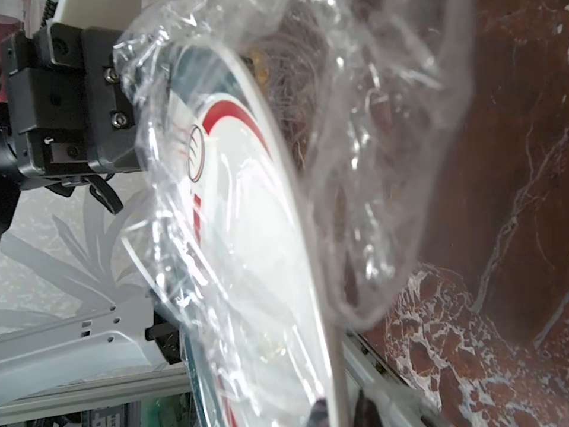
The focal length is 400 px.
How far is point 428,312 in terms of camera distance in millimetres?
254

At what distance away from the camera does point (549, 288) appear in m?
0.170

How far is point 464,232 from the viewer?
0.729ft

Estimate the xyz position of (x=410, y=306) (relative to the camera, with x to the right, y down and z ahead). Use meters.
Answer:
(0.089, 0.060, 0.272)

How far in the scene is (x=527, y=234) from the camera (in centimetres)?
18.1

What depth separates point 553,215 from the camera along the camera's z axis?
167 millimetres

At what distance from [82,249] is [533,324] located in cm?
74.0

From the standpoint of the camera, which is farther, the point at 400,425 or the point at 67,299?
the point at 67,299

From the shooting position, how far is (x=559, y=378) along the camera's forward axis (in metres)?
0.166

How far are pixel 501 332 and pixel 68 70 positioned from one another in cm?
25.2

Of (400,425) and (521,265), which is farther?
(400,425)

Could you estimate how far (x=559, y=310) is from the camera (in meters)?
0.166

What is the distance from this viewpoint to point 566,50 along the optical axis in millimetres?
159

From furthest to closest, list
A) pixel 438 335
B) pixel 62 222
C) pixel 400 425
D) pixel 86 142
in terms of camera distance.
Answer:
1. pixel 62 222
2. pixel 400 425
3. pixel 438 335
4. pixel 86 142

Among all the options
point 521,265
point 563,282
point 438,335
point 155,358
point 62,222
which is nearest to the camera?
point 563,282

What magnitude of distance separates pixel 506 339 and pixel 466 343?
0.030m

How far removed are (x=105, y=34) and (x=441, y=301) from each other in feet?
0.756

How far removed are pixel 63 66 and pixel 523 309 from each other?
0.251m

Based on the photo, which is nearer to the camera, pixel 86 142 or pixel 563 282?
pixel 563 282

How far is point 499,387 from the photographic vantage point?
0.654 ft

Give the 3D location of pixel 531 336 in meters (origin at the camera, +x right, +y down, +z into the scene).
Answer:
(0.119, 0.055, 0.180)

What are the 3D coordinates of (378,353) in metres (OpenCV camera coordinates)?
(0.077, 0.104, 0.319)

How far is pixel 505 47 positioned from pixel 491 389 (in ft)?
0.554
